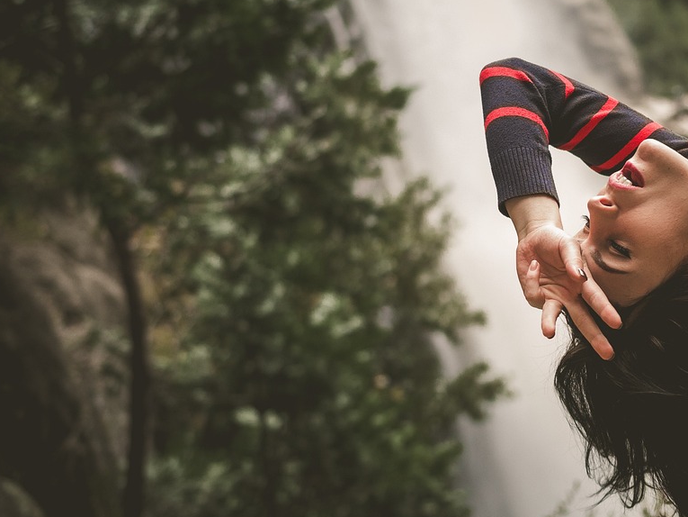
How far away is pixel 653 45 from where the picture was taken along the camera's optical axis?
30.9 metres

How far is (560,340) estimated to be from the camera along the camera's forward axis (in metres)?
2.32

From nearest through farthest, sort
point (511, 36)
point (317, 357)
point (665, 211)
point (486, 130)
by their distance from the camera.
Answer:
point (665, 211) < point (486, 130) < point (317, 357) < point (511, 36)

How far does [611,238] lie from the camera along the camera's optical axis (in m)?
1.79

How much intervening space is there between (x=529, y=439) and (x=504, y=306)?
9.85 feet

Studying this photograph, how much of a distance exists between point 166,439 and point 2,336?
357 cm

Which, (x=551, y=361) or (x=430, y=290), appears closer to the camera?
(x=551, y=361)

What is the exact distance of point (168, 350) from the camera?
419 inches

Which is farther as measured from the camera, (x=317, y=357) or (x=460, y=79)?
(x=460, y=79)

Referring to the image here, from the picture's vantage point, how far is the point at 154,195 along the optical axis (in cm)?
542

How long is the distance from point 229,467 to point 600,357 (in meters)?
6.25

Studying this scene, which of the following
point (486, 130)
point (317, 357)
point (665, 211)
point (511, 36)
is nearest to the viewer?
point (665, 211)

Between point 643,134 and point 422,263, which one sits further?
point 422,263

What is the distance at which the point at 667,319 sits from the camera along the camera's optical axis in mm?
1886

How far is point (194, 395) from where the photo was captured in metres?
7.91

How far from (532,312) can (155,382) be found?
1137 centimetres

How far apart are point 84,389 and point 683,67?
1212 inches

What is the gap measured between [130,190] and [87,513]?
2894mm

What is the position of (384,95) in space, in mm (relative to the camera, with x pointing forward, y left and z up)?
(5443, -310, 1238)

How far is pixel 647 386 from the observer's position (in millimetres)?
1895

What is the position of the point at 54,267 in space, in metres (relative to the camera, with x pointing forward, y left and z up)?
(9.06, 3.40, -0.09)

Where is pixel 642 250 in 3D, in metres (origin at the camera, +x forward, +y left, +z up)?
(1.76, -0.75, 0.02)

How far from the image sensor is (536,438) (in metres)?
15.8
